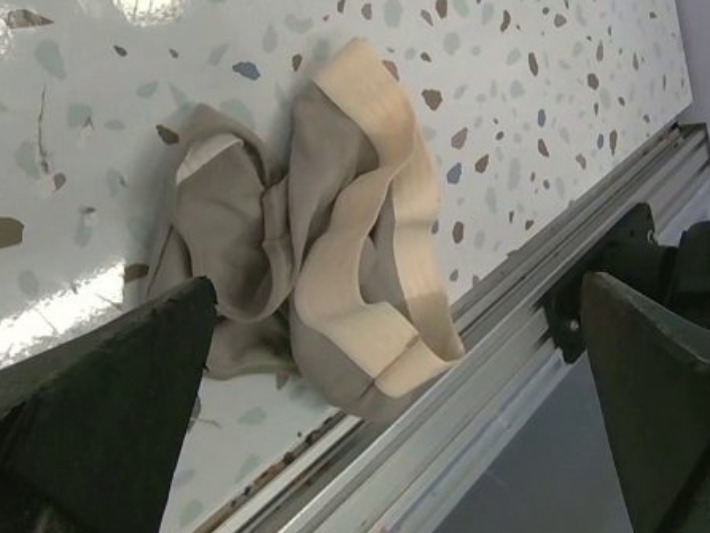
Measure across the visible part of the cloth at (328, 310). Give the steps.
Actual size ≈ 16.8 cm
Opposite edges: (251, 132), (374, 417)
Size in pixels = sqrt((374 - 251)^2 + (417 - 132)^2) = 310 px
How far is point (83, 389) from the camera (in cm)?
9.0
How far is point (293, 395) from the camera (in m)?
0.35
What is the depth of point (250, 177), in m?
0.30
